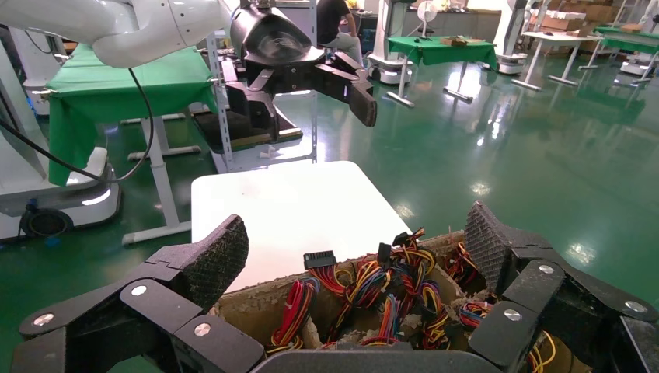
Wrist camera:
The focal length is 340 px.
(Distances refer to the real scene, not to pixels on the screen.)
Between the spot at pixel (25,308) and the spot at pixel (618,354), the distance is 166.1 centimetres.
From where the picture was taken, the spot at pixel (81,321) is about 8.0 centimetres away.
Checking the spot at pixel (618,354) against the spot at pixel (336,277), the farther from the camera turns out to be the spot at pixel (336,277).
